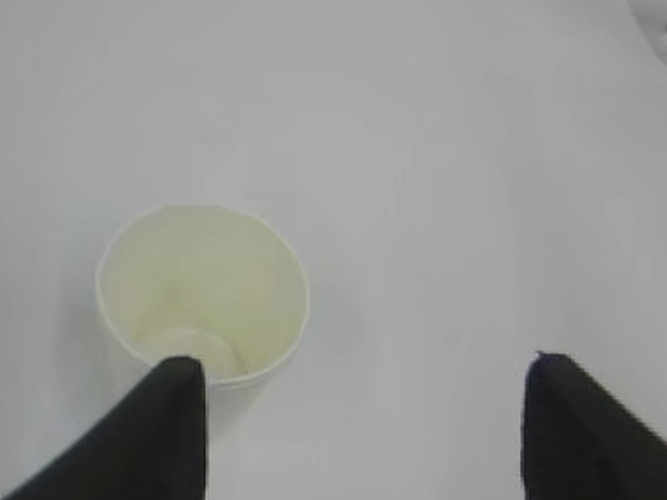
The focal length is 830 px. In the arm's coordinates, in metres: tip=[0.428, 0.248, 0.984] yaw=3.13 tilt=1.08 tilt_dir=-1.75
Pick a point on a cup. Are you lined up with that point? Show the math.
Cup: pixel (202, 293)
Where the gripper would land if lowered straight down: below the picture
Gap right in the picture ~ -0.011 m
Gap up in the picture ~ 0.135 m
Picture right, in the arm's axes = (cos(yaw), sin(yaw)) = (cos(3.13), sin(3.13)) = (-1.000, 0.012)
Picture up, in the arm's axes = (-sin(yaw), cos(yaw)) = (-0.012, -1.000)
Move = gap right * picture right + gap up * picture up = -0.011 * (-1.000, 0.012) + 0.135 * (-0.012, -1.000) = (0.009, -0.135) m
New position = tip + move = (0.428, 0.248) + (0.009, -0.135) = (0.437, 0.113) m
Length of the move = sqrt(0.009**2 + (-0.135)**2) = 0.135 m
Lined up (within 0.02 m)? 0.135 >= 0.02, so no
